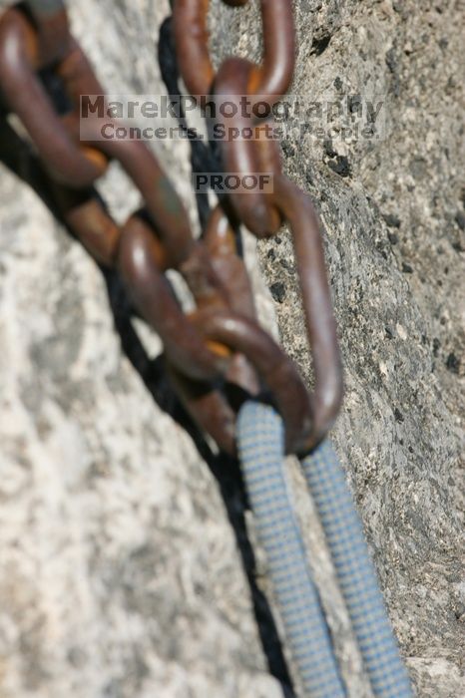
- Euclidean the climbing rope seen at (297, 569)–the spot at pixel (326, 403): 1.6 inches
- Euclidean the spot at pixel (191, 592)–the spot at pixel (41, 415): 2.2 inches
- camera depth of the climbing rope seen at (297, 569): 13.9 inches
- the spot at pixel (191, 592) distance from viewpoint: 14.4 inches
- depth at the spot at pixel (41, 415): 13.8 inches
